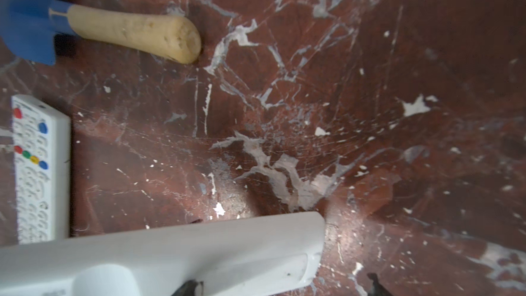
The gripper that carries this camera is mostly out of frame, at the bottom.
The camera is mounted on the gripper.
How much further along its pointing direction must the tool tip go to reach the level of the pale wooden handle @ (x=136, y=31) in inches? Measured along the approach axis, the fingertips are short of the pale wooden handle @ (x=136, y=31) by 3.2 inches.
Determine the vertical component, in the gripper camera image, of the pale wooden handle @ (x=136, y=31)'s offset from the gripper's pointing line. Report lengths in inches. The vertical component of the pale wooden handle @ (x=136, y=31)'s offset from the gripper axis, in the wrist image, is 4.2 inches up.
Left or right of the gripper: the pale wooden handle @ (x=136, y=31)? To reach the pale wooden handle @ (x=136, y=31), the hand has to go left.
